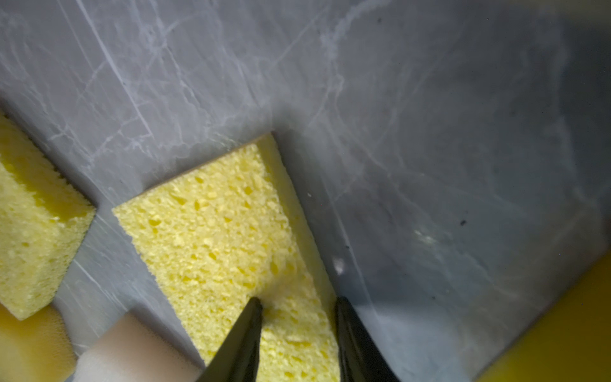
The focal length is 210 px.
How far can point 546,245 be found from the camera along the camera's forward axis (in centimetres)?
7.2

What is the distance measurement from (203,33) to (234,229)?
6.7 centimetres

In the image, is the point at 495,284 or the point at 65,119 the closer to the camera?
the point at 495,284

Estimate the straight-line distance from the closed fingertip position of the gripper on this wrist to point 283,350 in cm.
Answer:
1.8

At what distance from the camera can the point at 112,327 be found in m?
0.136

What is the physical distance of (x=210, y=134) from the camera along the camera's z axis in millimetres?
88

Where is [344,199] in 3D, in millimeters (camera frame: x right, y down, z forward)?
(18, 5, 83)

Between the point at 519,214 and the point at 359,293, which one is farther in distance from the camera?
the point at 359,293

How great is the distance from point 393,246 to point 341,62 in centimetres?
6.6

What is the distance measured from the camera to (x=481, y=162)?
0.069m

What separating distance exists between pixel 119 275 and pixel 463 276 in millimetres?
183

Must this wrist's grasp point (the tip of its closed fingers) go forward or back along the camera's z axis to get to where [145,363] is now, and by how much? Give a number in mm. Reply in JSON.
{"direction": "forward", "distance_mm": 35}

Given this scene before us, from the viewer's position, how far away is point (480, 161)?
6.9 centimetres

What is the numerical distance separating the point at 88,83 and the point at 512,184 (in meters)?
0.169

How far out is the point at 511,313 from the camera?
3.21 inches

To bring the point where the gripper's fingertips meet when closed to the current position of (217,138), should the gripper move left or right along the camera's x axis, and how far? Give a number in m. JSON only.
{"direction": "left", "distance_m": 0.032}

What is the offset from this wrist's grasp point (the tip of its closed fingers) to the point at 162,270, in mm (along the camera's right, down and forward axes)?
(-60, -15, 2)

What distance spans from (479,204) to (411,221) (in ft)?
0.071

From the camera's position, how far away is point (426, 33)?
6.2cm

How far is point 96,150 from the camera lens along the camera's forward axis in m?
0.106

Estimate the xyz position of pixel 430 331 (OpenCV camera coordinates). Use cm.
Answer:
(5.7, 5.9, 9.3)

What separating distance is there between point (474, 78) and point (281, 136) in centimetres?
6.2

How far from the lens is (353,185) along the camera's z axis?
8.1 cm

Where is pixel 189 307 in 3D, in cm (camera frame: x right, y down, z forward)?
(-5.1, 5.4, 10.0)

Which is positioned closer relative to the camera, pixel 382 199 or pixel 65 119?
pixel 382 199
